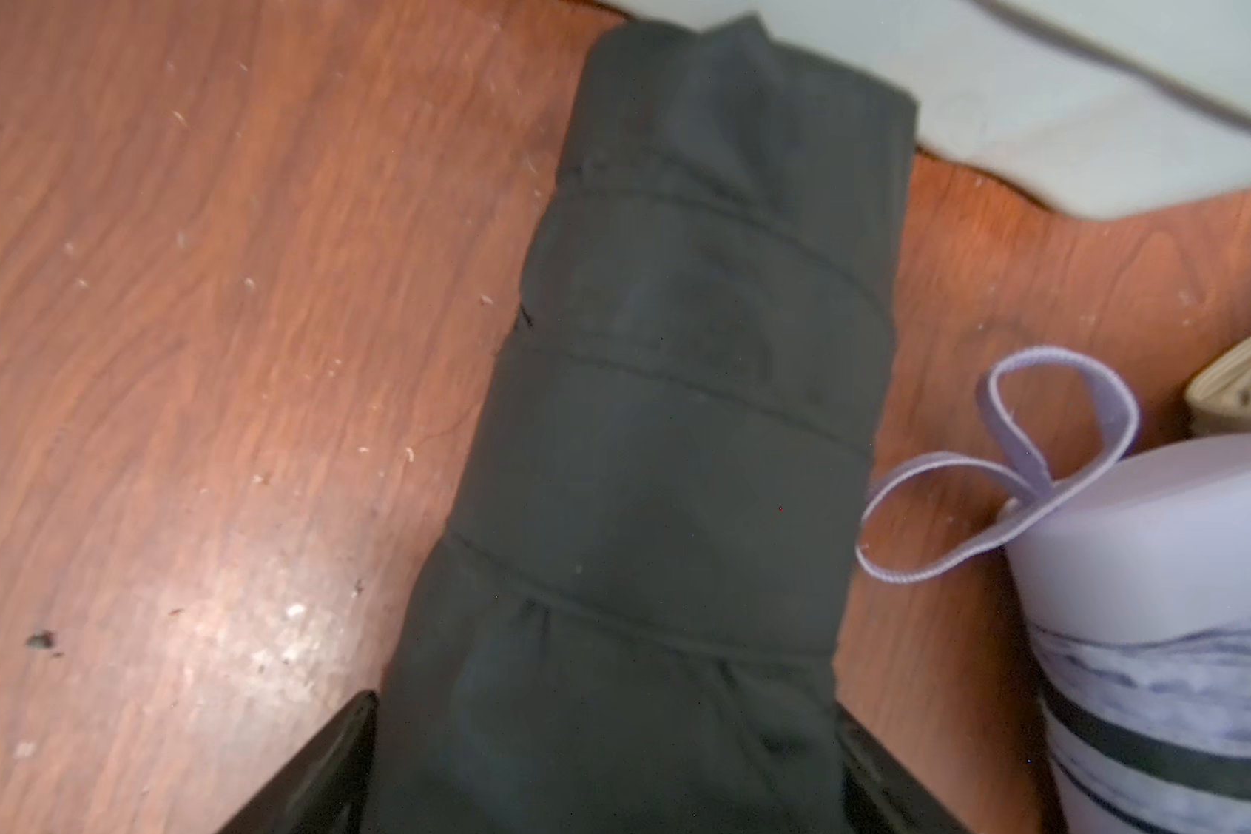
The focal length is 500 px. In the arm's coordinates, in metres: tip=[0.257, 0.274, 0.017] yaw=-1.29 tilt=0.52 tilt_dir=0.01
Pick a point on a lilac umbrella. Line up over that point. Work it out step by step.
Lilac umbrella: at (1174, 578)
Spot straight below the gripper: (594, 701)
Gap right in the image ≈ 0.104 m
Gap up in the image ≈ 0.027 m
Image right, in the arm's axes = (cos(yaw), sin(yaw)) = (cos(-1.29), sin(-1.29)) = (0.277, -0.961)
Image up, in the arm's axes = (-sin(yaw), cos(yaw)) = (0.961, 0.277)
Move = gap right × image right + gap up × image up = 0.104 × (0.277, -0.961) + 0.027 × (0.961, 0.277) = (0.055, -0.092) m
Goal = tip + move = (0.257, 0.274) + (0.055, -0.092) = (0.312, 0.182) m
Distance to move = √(0.055² + (-0.092)²) = 0.107 m
Lined up to begin with (within 0.02 m)? 0.107 ≥ 0.02, so no
